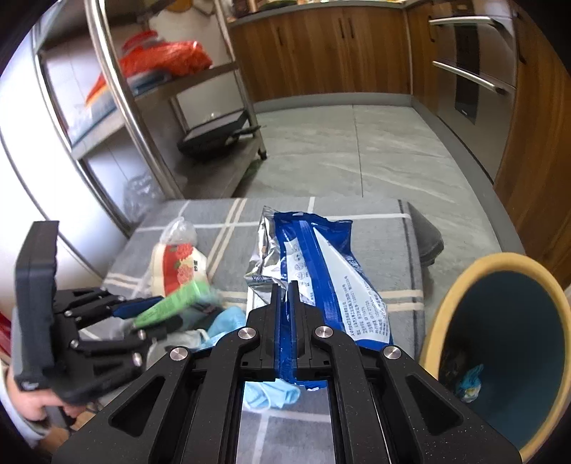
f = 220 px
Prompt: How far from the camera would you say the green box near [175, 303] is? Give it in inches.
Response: 7.1 inches from the camera.

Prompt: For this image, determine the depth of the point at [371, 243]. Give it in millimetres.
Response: Estimated at 257 millimetres.

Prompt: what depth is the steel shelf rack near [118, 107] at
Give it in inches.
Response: Depth: 10.4 inches.

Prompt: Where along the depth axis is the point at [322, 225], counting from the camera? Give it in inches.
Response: Depth: 8.0 inches.

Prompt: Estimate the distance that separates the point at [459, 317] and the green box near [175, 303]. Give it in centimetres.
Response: Best guess: 28.0 centimetres.

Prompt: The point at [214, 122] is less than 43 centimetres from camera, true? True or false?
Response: False.

